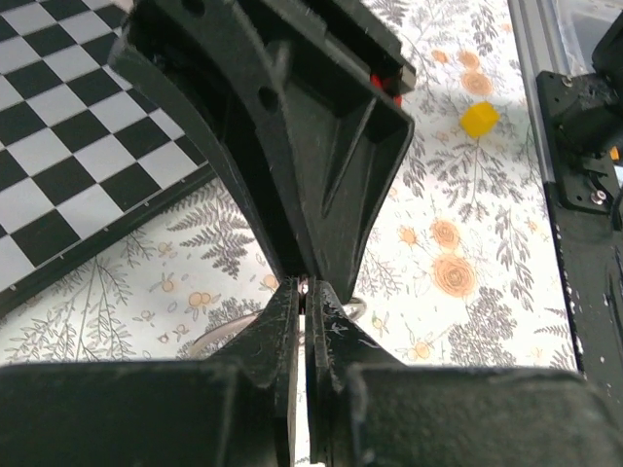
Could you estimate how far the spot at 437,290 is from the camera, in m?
Approximately 0.363 m.
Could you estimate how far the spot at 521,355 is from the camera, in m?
Approximately 0.348 m.
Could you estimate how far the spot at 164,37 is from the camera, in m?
Approximately 0.147 m.
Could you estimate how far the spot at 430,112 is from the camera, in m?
Approximately 0.463 m.
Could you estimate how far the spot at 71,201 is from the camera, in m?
Approximately 0.322 m.
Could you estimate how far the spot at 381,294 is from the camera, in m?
Approximately 0.353 m.
